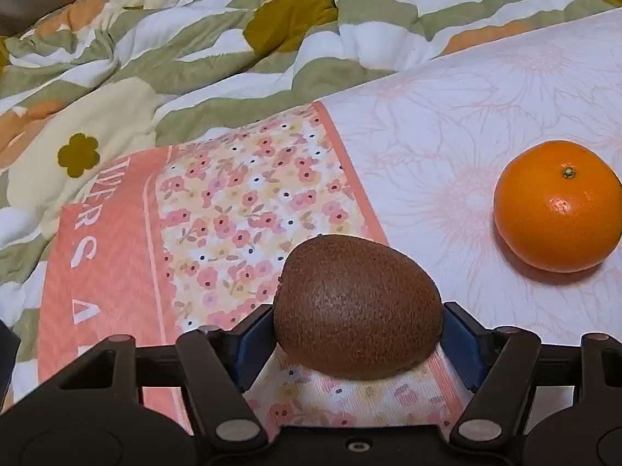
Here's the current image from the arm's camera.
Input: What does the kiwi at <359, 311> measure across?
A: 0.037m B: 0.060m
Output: B
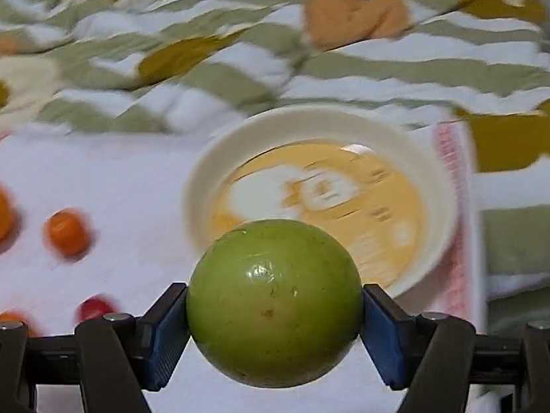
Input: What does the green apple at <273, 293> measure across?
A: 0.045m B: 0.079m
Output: A
